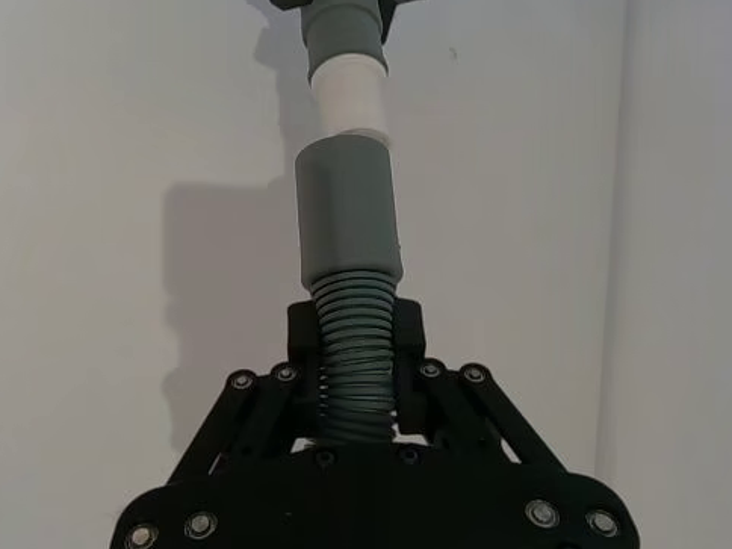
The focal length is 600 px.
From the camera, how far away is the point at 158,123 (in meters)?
0.235

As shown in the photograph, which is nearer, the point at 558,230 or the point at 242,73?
the point at 242,73

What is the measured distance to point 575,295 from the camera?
44.7 cm

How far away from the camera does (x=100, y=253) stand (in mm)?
210

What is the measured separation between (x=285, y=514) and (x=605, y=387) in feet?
1.352

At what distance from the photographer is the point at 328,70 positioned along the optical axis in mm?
179

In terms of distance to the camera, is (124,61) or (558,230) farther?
(558,230)

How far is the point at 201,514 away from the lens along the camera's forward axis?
108mm

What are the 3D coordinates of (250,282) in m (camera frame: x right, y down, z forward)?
(-0.050, 0.003, 0.256)

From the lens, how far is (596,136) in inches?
20.05

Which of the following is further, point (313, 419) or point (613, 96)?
point (613, 96)

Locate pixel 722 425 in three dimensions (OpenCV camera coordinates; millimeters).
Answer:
(246, 104, 429)

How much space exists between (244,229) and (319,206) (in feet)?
0.310

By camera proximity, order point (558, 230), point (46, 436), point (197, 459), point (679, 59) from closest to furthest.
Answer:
point (197, 459)
point (46, 436)
point (558, 230)
point (679, 59)

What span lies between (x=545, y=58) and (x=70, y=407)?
414mm

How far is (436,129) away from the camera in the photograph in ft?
1.256

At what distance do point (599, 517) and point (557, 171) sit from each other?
386 mm

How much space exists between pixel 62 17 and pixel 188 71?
0.052 m

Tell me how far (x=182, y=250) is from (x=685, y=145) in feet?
1.530

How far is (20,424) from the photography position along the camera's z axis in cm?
18.0

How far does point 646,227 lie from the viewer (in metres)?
0.522

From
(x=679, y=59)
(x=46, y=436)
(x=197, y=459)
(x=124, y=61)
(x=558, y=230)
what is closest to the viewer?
(x=197, y=459)

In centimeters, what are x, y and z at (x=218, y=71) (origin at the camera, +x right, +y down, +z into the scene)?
(-6.5, -9.0, 25.5)
